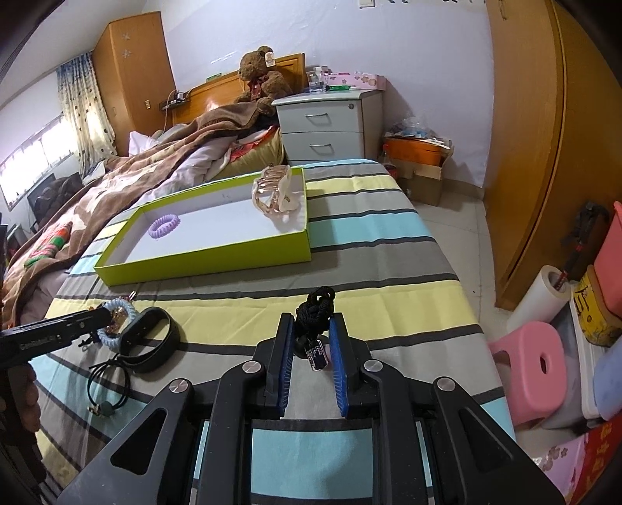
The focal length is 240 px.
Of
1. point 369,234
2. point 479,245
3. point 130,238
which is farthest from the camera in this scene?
point 479,245

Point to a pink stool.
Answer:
(533, 369)

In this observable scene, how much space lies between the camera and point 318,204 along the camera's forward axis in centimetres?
28.7

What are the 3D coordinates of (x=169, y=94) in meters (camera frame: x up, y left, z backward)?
(1.595, 1.329, -1.575)

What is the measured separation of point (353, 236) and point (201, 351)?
0.566ft

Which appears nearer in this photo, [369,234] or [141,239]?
[369,234]

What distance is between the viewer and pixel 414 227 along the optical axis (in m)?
0.229

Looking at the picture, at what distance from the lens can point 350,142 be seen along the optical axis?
2.929 feet

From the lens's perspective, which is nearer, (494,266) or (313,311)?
(313,311)

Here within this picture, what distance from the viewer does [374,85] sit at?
35.10 inches

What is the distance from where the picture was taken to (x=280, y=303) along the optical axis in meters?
0.186

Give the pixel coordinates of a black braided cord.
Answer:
(318, 302)

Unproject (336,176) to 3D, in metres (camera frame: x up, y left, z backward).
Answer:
(0.126, -0.040, -0.339)

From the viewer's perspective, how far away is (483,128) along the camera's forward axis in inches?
34.33

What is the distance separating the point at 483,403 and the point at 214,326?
204 millimetres

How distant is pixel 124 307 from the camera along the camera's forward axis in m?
0.190

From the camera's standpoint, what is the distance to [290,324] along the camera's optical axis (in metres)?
0.107

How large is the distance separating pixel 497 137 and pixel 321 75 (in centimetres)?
93.8

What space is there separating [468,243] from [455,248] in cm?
8.6
